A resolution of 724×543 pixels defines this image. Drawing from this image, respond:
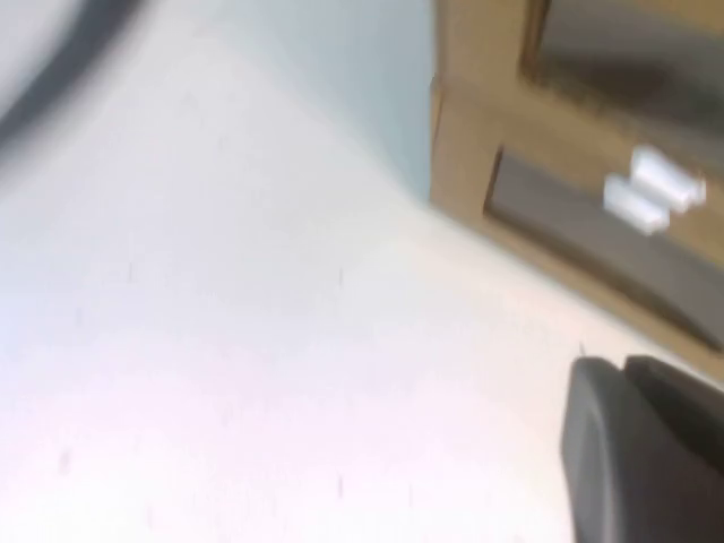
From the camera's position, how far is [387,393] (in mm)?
493

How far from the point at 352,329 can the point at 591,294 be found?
0.177 metres

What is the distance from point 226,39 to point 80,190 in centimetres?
20.8

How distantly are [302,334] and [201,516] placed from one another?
0.147m

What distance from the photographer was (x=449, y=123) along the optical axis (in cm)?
44.1

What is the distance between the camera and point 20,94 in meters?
0.676

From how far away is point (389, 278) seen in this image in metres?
0.535

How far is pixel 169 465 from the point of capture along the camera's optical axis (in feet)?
1.597

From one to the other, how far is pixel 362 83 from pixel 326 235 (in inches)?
6.49

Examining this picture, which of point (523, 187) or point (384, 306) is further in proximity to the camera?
point (384, 306)

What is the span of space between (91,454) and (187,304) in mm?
130

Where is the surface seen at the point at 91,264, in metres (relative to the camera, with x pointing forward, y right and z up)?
(0.572, -0.217, 0.019)

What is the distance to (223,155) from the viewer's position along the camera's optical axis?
0.610 m

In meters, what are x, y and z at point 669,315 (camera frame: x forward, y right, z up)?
(0.461, 0.213, -0.019)

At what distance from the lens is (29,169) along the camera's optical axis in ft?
2.064

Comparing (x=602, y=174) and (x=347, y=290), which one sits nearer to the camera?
(x=602, y=174)

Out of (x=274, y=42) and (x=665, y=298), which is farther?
(x=274, y=42)

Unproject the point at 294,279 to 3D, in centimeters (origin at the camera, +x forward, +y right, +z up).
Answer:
(54.4, -4.6, 0.5)

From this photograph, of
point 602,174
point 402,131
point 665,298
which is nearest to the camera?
point 602,174

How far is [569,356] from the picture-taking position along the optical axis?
19.35 inches

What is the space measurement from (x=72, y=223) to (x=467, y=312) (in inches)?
13.62

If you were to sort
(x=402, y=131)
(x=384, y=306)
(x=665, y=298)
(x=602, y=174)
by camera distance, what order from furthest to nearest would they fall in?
(x=402, y=131) > (x=384, y=306) > (x=665, y=298) > (x=602, y=174)

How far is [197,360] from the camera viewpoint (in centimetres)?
52.1
